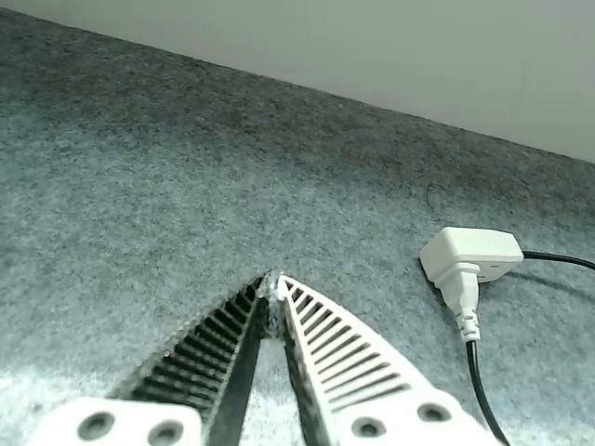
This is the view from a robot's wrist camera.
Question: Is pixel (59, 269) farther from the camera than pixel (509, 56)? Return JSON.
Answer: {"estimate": false}

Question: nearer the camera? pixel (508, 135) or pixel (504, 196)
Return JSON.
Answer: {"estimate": "pixel (504, 196)"}

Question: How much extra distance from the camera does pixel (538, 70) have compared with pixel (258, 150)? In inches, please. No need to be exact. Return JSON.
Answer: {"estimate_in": 2}

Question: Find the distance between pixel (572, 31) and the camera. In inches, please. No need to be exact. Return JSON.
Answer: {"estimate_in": 11}

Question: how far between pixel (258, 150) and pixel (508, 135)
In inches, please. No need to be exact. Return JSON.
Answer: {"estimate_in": 9}

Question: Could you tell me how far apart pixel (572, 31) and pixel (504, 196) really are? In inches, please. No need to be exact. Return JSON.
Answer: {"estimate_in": 5}

